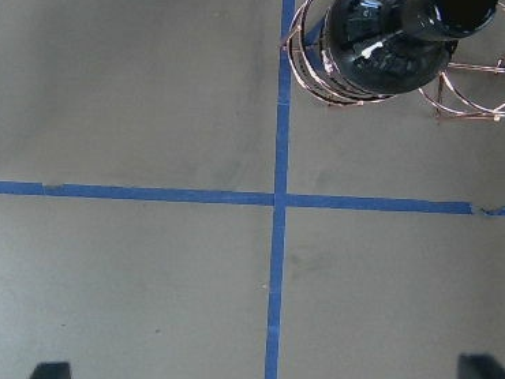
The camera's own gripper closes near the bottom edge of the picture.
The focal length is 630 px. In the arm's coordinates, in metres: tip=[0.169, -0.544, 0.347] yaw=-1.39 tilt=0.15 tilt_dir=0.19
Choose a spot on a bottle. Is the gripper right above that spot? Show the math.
Bottle: at (396, 22)
Going straight down, the gripper lands at: (232, 235)
Error right in the image ≈ 0.077 m
Error up in the image ≈ 0.121 m
Image right, in the arm's axes = (cos(yaw), sin(yaw)) = (cos(-1.39), sin(-1.39)) = (0.180, -0.984)
Image up, in the arm's axes = (-sin(yaw), cos(yaw)) = (0.984, 0.180)
Move = error right × image right + error up × image up = 0.077 × (0.180, -0.984) + 0.121 × (0.984, 0.180) = (0.133, -0.054) m
Target = tip + move = (0.169, -0.544) + (0.133, -0.054) = (0.302, -0.598) m
Length of the move = √(0.133² + (-0.054)²) = 0.144 m
Lined up (within 0.02 m)? 0.144 ≥ 0.02, so no
